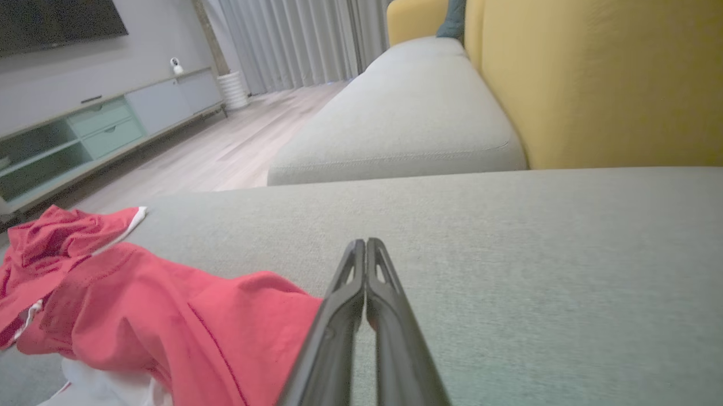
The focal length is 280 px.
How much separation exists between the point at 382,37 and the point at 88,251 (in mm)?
3652

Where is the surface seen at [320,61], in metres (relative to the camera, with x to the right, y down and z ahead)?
(-0.516, -1.759, 3.660)

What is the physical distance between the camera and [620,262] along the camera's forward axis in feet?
0.678

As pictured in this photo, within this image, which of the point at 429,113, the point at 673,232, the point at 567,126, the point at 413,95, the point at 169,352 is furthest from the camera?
the point at 413,95

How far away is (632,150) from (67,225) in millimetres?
816

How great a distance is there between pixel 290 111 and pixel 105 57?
146.3cm

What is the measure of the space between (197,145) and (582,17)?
8.320 feet

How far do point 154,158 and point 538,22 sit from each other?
2.626 meters

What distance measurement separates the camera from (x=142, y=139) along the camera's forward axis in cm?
217.3

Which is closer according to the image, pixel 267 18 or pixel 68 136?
pixel 68 136

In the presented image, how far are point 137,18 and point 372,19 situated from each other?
7.465ft

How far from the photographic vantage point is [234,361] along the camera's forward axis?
0.150m

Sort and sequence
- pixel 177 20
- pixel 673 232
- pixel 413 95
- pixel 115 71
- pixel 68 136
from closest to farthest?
pixel 673 232, pixel 413 95, pixel 68 136, pixel 115 71, pixel 177 20

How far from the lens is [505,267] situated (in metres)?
0.221

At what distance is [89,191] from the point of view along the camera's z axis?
190.6 centimetres

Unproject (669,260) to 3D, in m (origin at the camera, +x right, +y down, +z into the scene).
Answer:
(0.234, 0.043, 0.201)

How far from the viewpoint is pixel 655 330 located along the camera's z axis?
6.30 inches

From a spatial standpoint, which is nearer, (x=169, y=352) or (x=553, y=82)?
(x=169, y=352)

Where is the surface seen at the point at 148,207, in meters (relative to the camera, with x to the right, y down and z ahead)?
(-0.385, 0.007, 0.506)

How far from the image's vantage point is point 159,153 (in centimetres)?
235.7

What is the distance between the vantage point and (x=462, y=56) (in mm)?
1372

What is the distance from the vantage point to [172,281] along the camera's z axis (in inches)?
7.53
